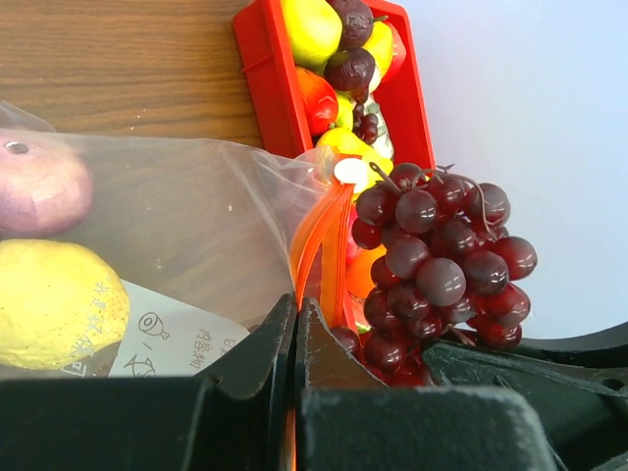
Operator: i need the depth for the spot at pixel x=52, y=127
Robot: 27.6 centimeters.
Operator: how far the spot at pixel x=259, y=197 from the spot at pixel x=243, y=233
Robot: 3.6 centimeters.
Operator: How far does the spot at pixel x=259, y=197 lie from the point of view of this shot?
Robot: 36.0 centimeters.
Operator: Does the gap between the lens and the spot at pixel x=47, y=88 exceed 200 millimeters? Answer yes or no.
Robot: Yes.
